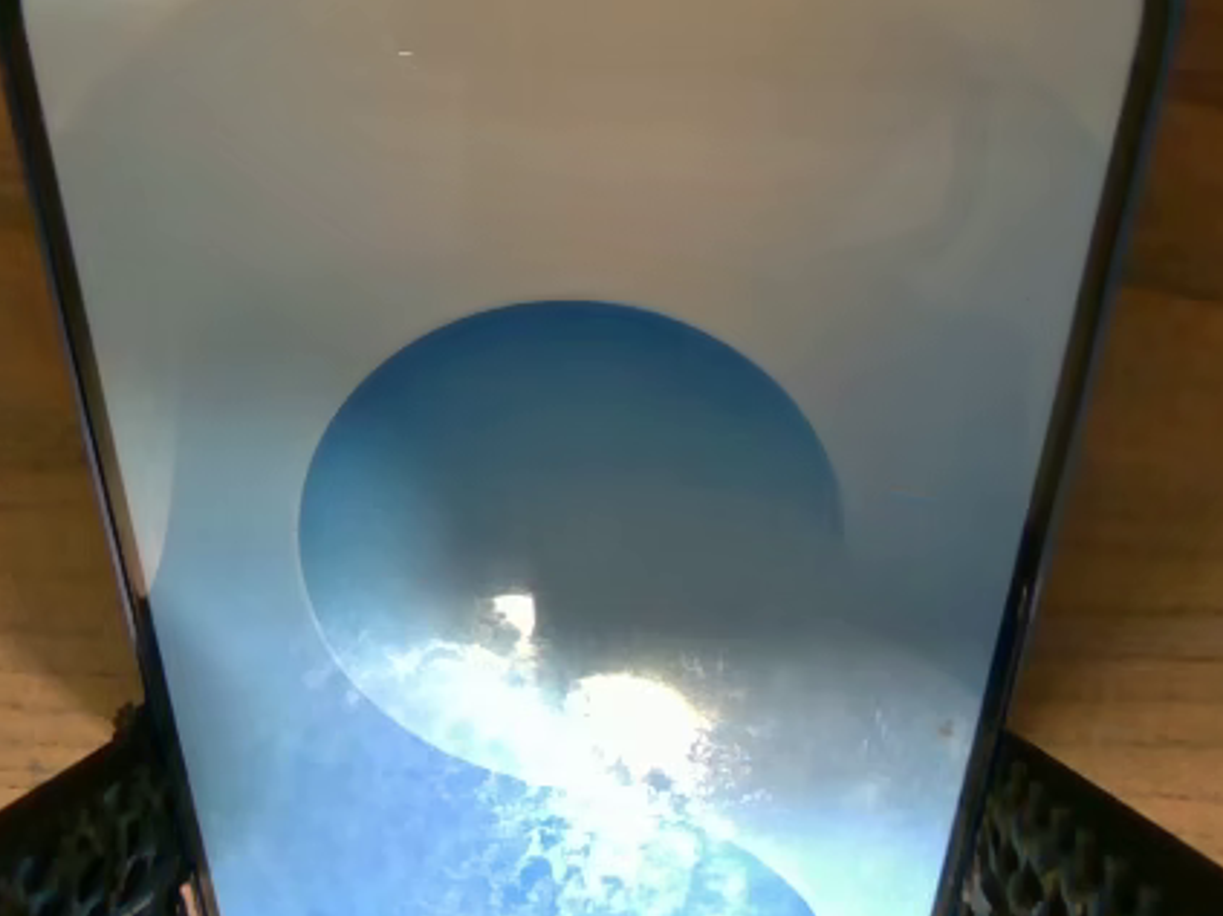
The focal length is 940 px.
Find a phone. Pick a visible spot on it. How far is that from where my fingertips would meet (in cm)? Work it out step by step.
Where the fingertips would meet: at (563, 784), depth ≈ 9.5 cm
Phone: at (582, 238), depth ≈ 6.5 cm
Ahead = object depth - fingertip depth = 6.5 - 9.5 = -3.0 cm
Right of the fingertips ≈ 0.2 cm
Down from the fingertips ≈ -4.8 cm
Total distance = √(ahead² + right² + down²) = √((-3.0)² + 0.2² + (-4.8)²) = 5.7 cm
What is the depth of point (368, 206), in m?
0.064
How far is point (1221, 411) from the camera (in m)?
0.077
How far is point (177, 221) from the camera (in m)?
0.066
